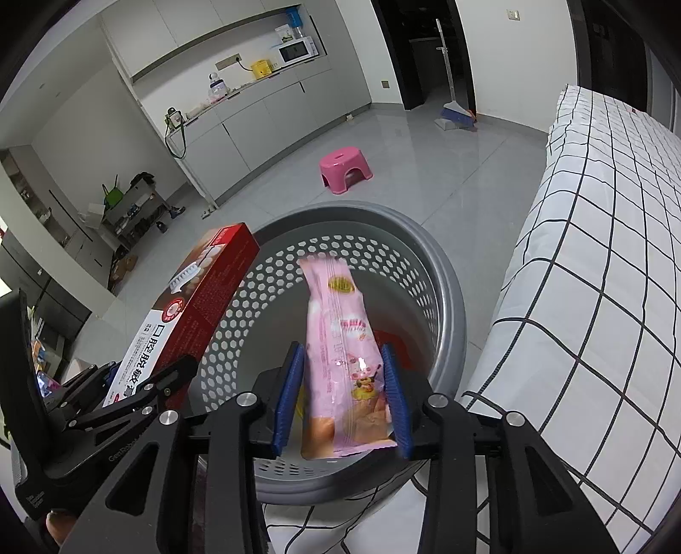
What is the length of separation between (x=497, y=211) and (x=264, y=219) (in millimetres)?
1419

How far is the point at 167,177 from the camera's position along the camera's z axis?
8.566ft

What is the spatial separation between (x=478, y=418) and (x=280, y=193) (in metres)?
1.96

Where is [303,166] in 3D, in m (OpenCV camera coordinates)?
(-0.320, -1.021, 1.954)

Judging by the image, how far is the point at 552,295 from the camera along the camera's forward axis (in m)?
0.11

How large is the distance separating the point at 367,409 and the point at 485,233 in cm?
120.0

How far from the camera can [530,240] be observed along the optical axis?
156 mm

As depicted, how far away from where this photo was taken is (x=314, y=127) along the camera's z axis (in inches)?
87.09

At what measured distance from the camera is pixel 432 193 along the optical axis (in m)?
1.31

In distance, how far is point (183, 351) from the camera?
157 millimetres

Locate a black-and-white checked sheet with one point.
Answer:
(596, 256)

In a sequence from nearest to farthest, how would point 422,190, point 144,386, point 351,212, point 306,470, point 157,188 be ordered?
point 144,386 < point 306,470 < point 351,212 < point 422,190 < point 157,188

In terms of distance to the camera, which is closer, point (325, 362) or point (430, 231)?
point (325, 362)

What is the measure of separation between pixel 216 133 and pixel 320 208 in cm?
211.0

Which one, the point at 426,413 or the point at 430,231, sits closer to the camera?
the point at 426,413

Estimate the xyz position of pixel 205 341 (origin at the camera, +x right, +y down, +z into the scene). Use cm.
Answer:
(-10.3, 3.8, 17.4)

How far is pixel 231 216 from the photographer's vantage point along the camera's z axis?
1863 millimetres

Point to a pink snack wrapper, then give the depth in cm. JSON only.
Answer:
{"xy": [341, 341], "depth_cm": 11.5}

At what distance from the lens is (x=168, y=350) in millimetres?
147

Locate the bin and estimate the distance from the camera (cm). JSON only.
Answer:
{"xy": [341, 213], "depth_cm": 24.8}
